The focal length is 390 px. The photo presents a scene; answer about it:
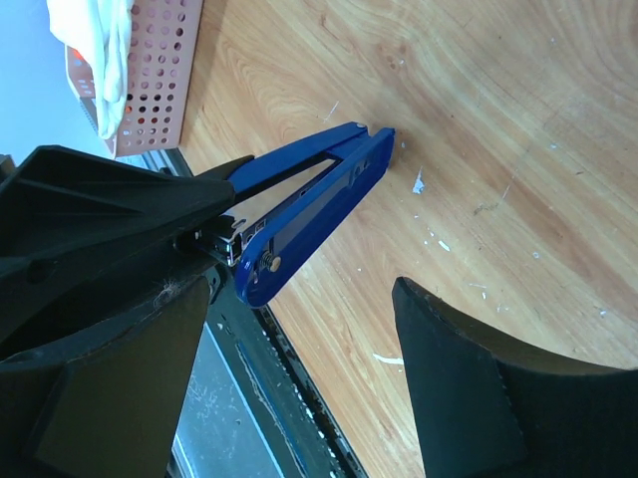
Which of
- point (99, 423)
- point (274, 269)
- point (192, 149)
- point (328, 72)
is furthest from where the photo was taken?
point (192, 149)

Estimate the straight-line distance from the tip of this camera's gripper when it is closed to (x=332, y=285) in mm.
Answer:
187

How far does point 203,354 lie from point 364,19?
0.493m

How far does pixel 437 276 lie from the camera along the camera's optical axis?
10.00 inches

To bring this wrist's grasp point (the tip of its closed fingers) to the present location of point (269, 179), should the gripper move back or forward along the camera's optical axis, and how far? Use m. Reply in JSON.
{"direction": "forward", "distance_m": 0.049}

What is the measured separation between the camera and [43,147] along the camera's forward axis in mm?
155

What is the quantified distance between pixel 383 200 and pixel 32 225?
20.4 cm

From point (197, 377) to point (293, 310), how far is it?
32.0cm

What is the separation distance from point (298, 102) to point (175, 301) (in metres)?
0.245

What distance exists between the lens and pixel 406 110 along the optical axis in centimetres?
24.8

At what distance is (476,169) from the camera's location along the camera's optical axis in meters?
0.221

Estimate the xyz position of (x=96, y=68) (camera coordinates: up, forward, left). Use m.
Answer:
(0.165, 0.375, 0.215)

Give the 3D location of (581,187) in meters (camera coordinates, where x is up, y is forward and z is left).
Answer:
(0.023, 0.184, -0.127)

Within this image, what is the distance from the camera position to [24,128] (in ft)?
2.017

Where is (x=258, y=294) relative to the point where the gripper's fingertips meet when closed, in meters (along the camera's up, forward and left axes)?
(-0.006, 0.021, 0.019)

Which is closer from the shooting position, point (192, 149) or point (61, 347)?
point (61, 347)

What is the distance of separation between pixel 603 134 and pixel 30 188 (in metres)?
0.241

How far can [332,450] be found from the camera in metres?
0.385

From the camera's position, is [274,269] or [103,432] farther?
[274,269]

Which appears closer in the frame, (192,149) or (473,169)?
(473,169)

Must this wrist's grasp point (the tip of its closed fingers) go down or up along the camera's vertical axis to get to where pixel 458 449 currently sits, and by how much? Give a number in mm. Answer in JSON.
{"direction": "down", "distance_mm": 28}

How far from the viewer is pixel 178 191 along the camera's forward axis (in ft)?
0.543

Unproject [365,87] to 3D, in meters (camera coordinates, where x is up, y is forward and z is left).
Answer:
(0.104, 0.268, -0.034)

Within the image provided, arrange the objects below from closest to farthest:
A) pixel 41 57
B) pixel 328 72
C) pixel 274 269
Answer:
pixel 274 269, pixel 328 72, pixel 41 57

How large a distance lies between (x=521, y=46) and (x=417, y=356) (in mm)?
167

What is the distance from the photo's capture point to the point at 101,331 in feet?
0.298

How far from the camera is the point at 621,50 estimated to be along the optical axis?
0.538ft
